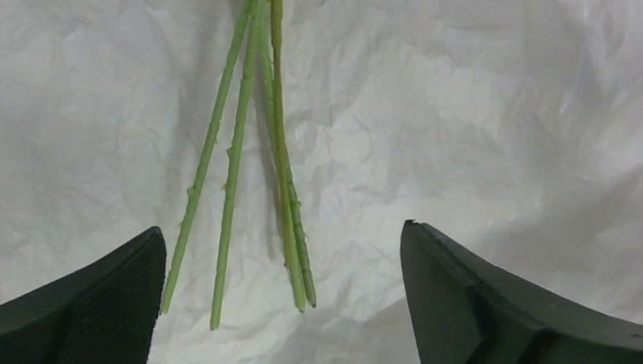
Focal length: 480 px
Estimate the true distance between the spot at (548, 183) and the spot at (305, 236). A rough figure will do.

7 inches

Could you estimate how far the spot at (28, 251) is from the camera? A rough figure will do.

9 inches

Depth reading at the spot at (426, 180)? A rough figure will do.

12 inches

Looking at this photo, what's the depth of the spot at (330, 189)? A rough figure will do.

11 inches

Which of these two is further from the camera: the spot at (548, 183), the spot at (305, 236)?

the spot at (548, 183)

